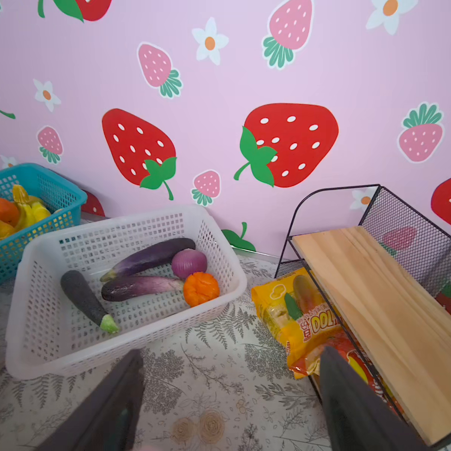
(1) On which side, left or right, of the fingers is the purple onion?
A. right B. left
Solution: B
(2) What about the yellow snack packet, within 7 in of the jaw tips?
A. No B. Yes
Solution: A
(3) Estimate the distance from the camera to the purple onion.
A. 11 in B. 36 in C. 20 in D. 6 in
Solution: C
